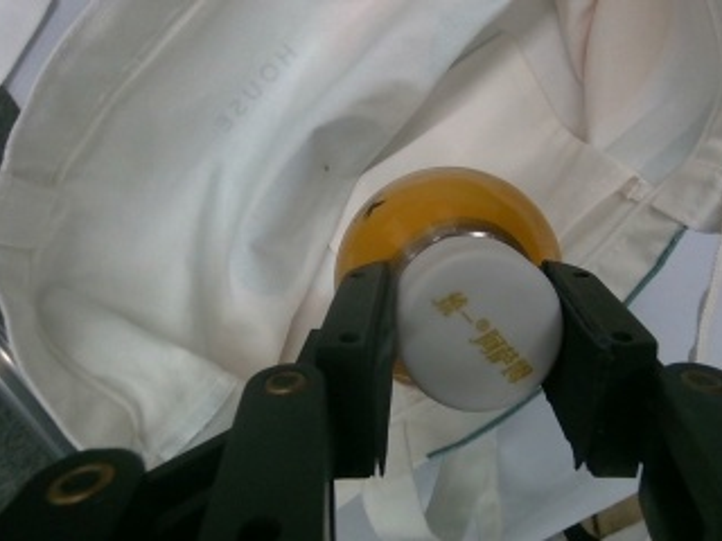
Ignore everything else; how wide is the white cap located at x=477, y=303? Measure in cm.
3.0 cm

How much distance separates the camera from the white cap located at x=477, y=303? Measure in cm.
8.9 cm

